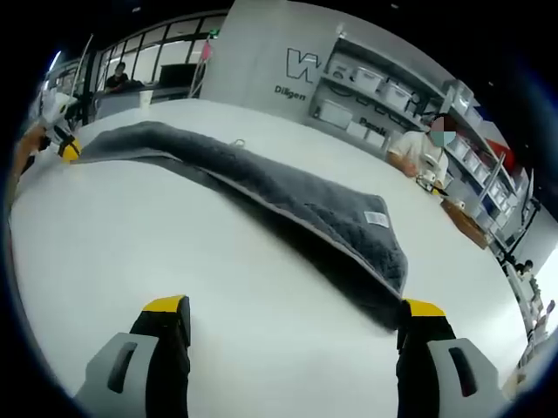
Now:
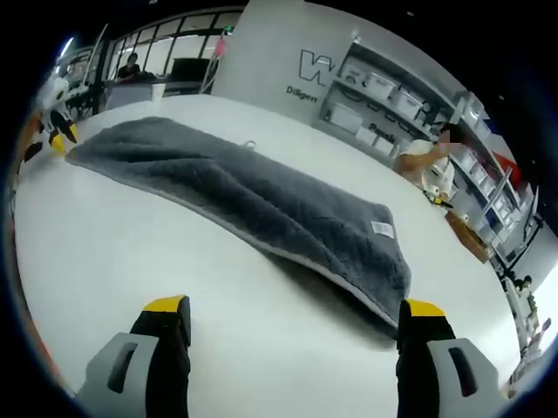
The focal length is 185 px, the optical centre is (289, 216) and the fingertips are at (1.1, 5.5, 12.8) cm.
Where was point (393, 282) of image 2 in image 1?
[388, 270]
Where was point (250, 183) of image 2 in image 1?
[242, 178]
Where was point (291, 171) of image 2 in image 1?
[282, 167]
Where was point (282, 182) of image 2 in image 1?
[273, 177]
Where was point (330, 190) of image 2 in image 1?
[323, 183]
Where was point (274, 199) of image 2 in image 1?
[265, 193]
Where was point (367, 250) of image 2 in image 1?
[359, 238]
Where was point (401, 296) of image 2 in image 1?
[397, 285]
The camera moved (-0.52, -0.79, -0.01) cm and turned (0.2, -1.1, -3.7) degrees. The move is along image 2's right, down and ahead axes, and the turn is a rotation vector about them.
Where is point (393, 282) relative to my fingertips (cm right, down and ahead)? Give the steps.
Match in image 1: (388, 270)
Lens distortion: too large to triangulate
Depth ~ 21.0 cm
Right of the camera ~ 14.2 cm
Down from the camera ~ 9.0 cm
Offset = (right, down, depth) - fingertips = (14.2, 9.0, 21.0) - (1.1, 5.5, 12.8) = (13.1, 3.5, 8.2) cm
Between the fingers? no
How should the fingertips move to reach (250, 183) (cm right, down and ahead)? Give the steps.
Match in image 1: (242, 178)
Lens distortion: small
Corrected for the turn = (242, 178) rotated by (-0.2, 1.1, 3.7) degrees = (248, 176)
Parallax in y = 176 - 183 = -7 px, too small to triangulate
Depth ~ 26.0 cm
Right of the camera ~ -5.5 cm
Down from the camera ~ -4.8 cm
Offset = (right, down, depth) - fingertips = (-5.5, -4.8, 26.0) - (1.1, 5.5, 12.8) = (-6.6, -10.3, 13.2) cm
Between the fingers? no
